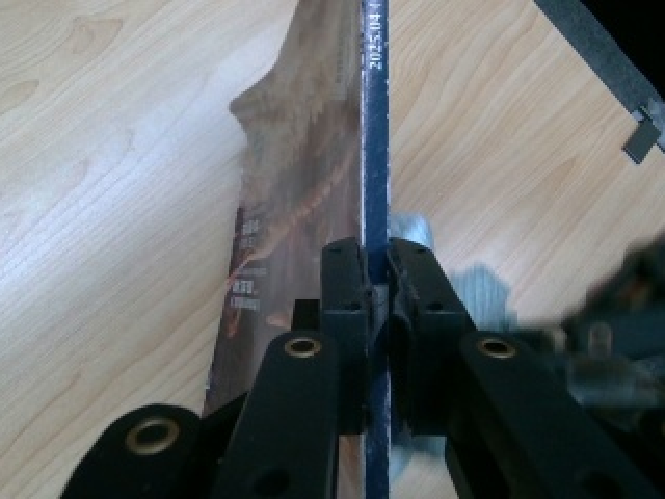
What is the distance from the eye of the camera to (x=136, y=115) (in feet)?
0.94

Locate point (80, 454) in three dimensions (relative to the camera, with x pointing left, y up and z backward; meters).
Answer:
(0.142, -0.115, -0.250)

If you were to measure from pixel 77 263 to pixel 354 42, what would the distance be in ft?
0.73

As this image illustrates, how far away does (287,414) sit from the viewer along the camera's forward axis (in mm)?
59

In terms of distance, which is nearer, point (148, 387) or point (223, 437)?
point (223, 437)

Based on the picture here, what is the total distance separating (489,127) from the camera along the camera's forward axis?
0.36 meters

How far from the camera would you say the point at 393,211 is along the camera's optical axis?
1.072ft

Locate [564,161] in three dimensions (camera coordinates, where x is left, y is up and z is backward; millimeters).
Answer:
(-194, 74, -377)

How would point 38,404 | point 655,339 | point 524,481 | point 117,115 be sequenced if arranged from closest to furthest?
point 524,481
point 655,339
point 38,404
point 117,115

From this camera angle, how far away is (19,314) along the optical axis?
9.93 inches

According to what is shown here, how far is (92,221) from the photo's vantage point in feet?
0.89

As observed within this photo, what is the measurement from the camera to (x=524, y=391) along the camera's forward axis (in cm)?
6.1

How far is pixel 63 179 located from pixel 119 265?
0.06 meters

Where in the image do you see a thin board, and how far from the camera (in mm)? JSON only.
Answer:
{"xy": [373, 125], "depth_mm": 108}

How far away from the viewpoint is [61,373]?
0.831 feet

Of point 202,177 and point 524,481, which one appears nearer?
point 524,481

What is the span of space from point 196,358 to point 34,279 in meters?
0.10

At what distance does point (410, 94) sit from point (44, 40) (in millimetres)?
251
